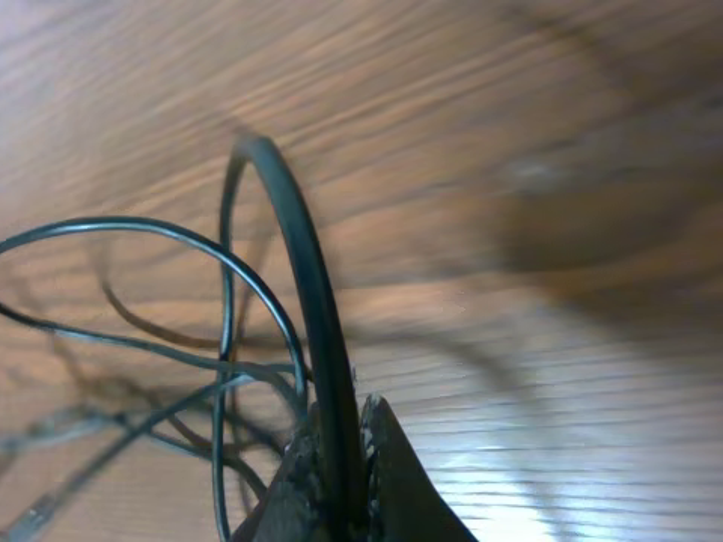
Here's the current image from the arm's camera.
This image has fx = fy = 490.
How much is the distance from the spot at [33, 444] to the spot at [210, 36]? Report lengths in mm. 248 millimeters
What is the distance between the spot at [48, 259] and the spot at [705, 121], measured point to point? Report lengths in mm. 309 millimeters
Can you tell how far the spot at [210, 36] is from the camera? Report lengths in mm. 222 millimeters
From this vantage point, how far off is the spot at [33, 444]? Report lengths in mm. 275 millimeters
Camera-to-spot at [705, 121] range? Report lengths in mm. 136 millimeters
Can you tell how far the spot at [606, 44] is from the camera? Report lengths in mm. 148 millimeters
